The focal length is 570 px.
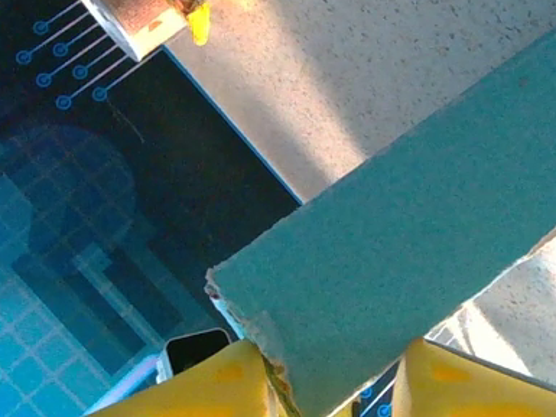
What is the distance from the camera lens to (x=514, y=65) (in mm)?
100

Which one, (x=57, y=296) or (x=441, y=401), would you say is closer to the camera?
(x=441, y=401)

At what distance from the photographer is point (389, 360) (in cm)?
8.7

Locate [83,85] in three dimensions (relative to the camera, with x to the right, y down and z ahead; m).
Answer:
(-0.240, -0.153, 0.713)

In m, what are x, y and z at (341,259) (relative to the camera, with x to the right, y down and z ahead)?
(0.010, 0.008, 0.090)

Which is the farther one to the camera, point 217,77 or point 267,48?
point 217,77

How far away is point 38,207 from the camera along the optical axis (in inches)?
27.42

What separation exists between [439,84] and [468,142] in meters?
0.157

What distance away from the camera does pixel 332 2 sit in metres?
0.266

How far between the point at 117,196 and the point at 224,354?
2.128 ft

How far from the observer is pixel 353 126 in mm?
361

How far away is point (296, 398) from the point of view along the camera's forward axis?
8.6 cm

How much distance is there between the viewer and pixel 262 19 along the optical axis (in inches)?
14.08

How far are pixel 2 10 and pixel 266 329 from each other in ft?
2.464

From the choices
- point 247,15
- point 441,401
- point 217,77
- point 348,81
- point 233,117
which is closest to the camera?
point 441,401

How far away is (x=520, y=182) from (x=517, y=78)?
2.0 centimetres

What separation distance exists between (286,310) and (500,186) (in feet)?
0.137

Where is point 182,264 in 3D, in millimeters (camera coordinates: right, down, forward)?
(-115, 68, 713)

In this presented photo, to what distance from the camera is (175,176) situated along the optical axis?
2.362ft

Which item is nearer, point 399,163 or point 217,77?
point 399,163

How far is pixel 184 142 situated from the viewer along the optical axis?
0.724m

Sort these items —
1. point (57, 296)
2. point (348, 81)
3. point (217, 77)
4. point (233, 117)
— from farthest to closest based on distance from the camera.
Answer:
point (57, 296)
point (233, 117)
point (217, 77)
point (348, 81)

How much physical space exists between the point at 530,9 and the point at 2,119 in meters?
0.671
